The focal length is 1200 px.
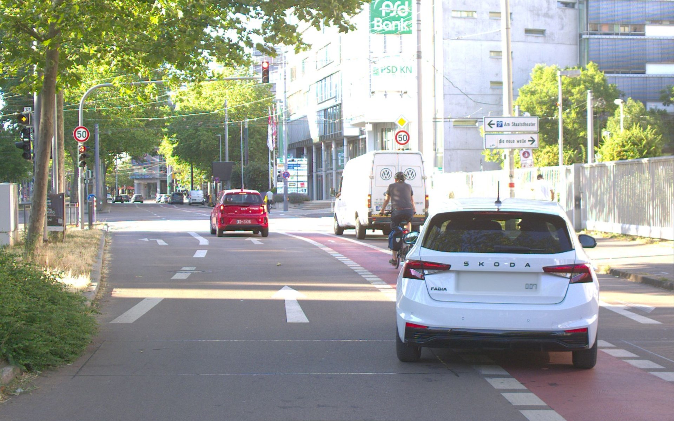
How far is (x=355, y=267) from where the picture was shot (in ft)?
73.9

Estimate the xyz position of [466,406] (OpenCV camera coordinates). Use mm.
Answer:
(939, 1420, 8586)

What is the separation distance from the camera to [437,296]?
31.6 feet

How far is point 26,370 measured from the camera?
30.8 feet

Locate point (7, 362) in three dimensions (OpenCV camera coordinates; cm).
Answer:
(-257, 122, 943)

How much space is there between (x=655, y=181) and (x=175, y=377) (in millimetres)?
21675

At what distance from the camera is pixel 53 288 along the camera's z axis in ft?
37.1

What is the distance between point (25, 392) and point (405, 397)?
276 centimetres

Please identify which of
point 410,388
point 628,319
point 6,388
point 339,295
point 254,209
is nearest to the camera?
point 6,388

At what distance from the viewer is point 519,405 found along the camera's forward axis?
863cm

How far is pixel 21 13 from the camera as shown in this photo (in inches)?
719

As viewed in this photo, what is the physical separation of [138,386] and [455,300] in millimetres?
2564

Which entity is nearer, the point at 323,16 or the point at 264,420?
the point at 264,420

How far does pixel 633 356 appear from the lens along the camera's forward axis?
37.0 ft

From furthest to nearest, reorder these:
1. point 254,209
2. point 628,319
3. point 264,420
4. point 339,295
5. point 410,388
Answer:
point 254,209 → point 339,295 → point 628,319 → point 410,388 → point 264,420

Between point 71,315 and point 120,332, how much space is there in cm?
221

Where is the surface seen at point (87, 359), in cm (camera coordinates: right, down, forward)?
(-213, 131, 1038)

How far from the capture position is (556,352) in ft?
30.8

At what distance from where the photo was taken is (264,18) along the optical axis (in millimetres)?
23167

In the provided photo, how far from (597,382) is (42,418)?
436 centimetres

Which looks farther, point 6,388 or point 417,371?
point 417,371

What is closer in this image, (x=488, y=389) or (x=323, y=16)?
(x=488, y=389)

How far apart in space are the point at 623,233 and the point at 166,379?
2368 cm
